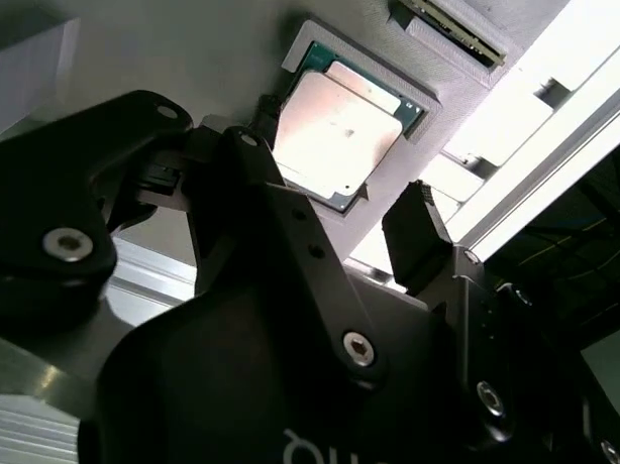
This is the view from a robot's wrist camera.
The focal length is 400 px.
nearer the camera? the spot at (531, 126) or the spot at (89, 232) the spot at (89, 232)
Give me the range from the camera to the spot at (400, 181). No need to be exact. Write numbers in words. eighteen centimetres
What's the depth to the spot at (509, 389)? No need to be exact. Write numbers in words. eight centimetres
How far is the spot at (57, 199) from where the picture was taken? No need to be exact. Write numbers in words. seven centimetres
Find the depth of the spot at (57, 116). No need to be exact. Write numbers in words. sixteen centimetres
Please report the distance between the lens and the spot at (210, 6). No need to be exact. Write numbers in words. thirteen centimetres
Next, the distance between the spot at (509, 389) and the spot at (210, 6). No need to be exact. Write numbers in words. fourteen centimetres
